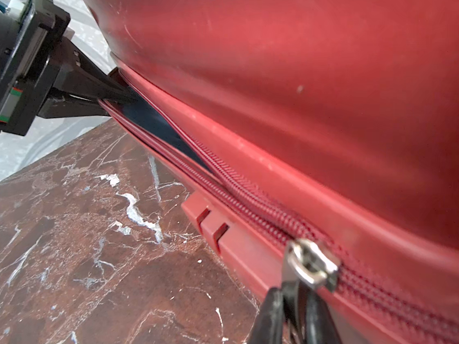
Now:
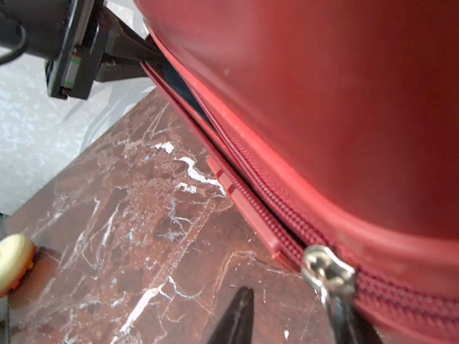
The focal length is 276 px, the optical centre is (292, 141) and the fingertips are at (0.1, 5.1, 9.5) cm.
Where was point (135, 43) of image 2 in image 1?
[92, 79]
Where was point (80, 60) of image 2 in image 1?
[21, 93]
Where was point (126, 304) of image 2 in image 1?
out of view
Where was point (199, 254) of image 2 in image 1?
[113, 308]
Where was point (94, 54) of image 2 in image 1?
[39, 88]
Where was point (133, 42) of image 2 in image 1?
[91, 78]
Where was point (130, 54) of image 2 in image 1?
[85, 90]
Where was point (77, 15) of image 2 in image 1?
[24, 46]
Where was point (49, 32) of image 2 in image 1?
out of view
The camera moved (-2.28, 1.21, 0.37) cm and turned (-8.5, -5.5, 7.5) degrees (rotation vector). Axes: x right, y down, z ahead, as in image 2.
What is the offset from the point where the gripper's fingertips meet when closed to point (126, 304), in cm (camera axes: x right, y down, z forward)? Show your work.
Same point in image 1: out of view, so can't triangulate
Depth by eye: about 24.7 cm
Right of the camera: about -14.8 cm
Down from the camera: about 13.7 cm
From the fingertips = (right, down, depth) - fingertips = (-14.8, 13.7, 24.7) - (0.1, 5.1, 9.5) = (-14.9, 8.6, 15.2) cm
Between the fingers? no
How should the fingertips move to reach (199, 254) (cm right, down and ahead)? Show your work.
Same point in image 1: (113, 308)
Lens distortion: small, but non-square pixels can throw off triangulation
Depth by eye: about 25.2 cm
Right of the camera: about -8.5 cm
Down from the camera: about 9.6 cm
From the fingertips = (right, down, depth) - fingertips = (-8.5, 9.6, 25.2) - (0.1, 5.1, 9.5) = (-8.6, 4.5, 15.7) cm
Between the fingers? no
